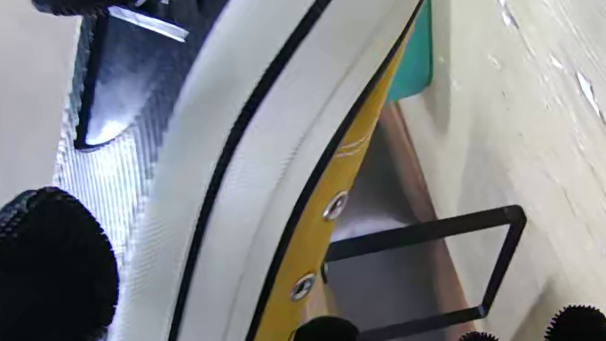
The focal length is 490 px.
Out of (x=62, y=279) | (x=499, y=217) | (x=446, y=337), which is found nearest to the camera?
(x=62, y=279)

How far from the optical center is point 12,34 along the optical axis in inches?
33.53

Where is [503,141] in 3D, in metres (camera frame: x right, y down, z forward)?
(0.144, -0.022, 0.338)

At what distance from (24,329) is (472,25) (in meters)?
0.368

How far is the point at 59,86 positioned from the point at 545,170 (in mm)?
722

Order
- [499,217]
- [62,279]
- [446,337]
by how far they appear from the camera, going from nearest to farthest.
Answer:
[62,279] → [499,217] → [446,337]

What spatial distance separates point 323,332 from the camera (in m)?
0.124

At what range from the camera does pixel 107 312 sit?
0.071 m

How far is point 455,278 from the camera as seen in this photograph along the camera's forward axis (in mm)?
582

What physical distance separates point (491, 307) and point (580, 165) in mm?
239

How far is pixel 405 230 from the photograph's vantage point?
0.342m

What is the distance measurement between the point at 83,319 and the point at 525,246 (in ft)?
1.044

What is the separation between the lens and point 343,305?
0.594 meters

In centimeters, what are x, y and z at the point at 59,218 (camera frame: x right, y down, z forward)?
(-3.2, 0.7, 7.0)

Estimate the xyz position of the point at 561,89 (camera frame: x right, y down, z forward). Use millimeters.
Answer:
(135, -43, 245)

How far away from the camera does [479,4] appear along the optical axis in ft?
1.126

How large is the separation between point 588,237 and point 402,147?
0.478 m

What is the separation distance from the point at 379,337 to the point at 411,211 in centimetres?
22.6

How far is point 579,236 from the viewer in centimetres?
24.3

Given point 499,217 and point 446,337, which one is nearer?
point 499,217

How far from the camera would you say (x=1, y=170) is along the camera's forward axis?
0.726 metres

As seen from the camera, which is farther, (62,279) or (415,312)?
(415,312)
